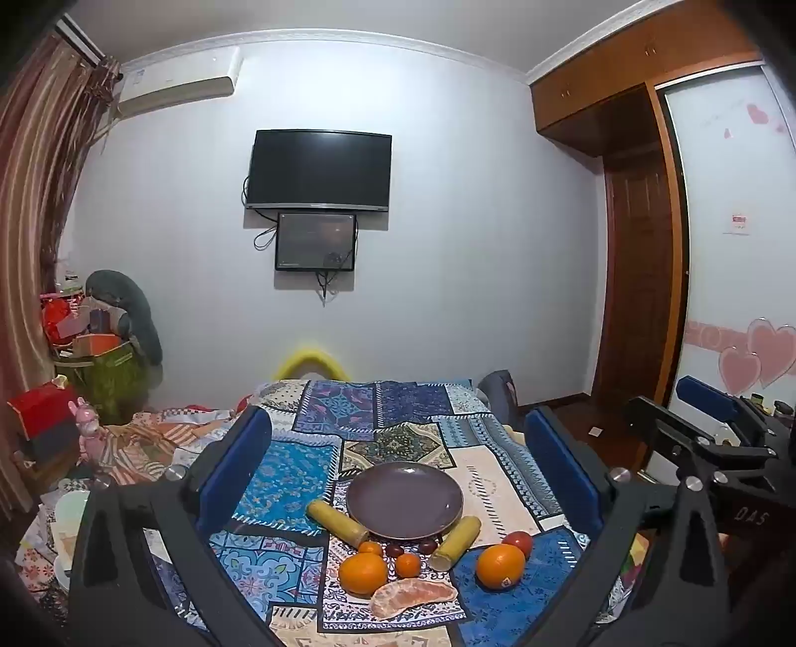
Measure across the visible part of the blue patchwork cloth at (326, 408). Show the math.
Actual size: about 19.8 cm
Edges: (298, 406), (373, 413)
Size in the image = sqrt((373 - 298)^2 + (413 - 406)^2) = 75 px
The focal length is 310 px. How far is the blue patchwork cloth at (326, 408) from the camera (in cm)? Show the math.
Depth = focal length * actual size / size in the image = 310 * 19.8 / 75 = 81.8 cm
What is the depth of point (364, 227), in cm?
152.7
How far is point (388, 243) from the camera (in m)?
1.57
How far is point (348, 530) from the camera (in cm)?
35.6
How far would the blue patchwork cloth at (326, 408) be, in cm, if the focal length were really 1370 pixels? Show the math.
Depth = focal length * actual size / size in the image = 1370 * 19.8 / 75 = 361.7 cm
